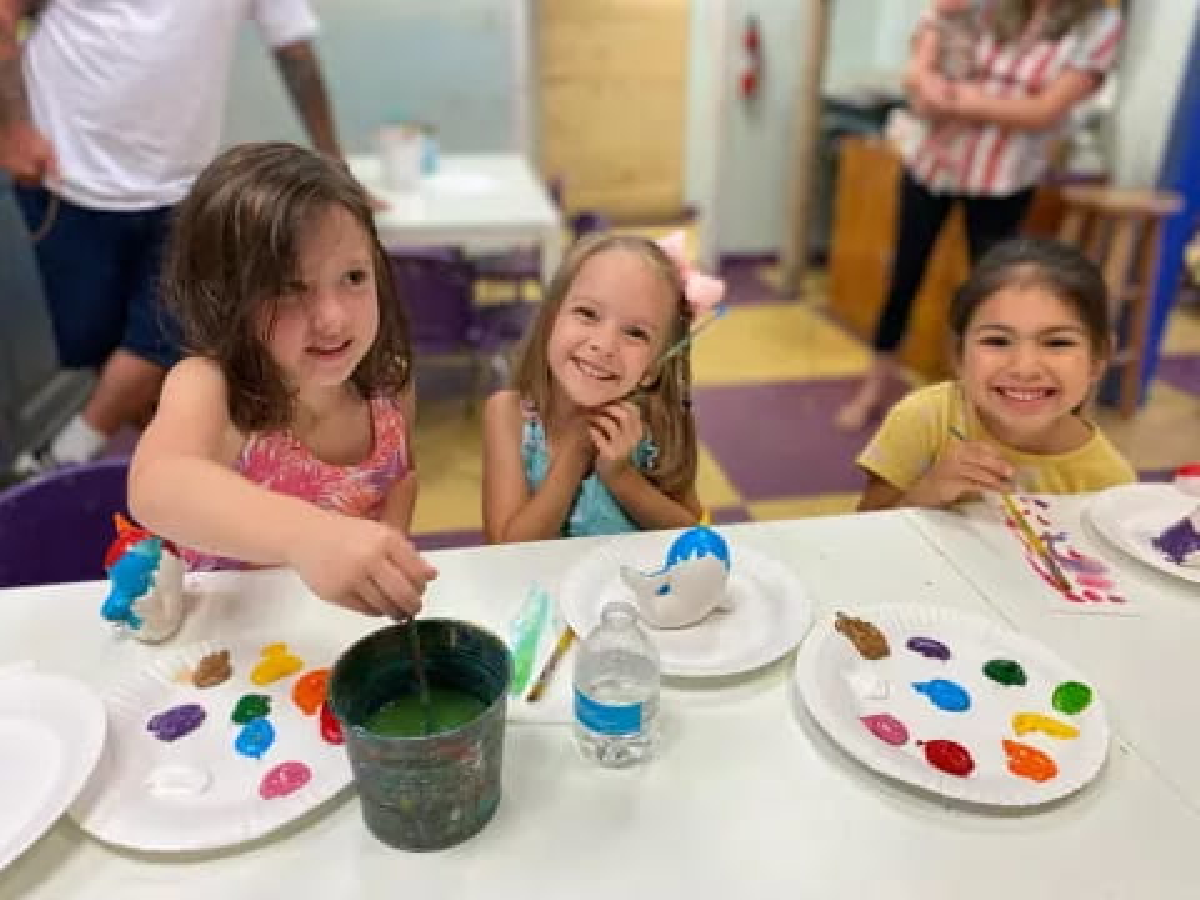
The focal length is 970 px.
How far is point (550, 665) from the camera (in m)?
0.889
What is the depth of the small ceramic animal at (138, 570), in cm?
90.0
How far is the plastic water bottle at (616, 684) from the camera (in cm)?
79.2
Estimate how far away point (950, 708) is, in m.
0.831
